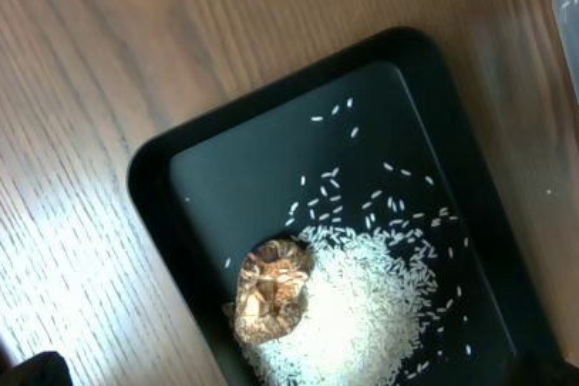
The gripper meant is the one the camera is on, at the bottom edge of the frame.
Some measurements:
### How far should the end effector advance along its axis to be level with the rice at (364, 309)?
Close to 17.4 cm.

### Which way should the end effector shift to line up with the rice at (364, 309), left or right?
It's right for the rice at (364, 309).

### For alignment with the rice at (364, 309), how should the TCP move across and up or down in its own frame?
It's 5.0 cm right and 12.0 cm down in the gripper's frame.

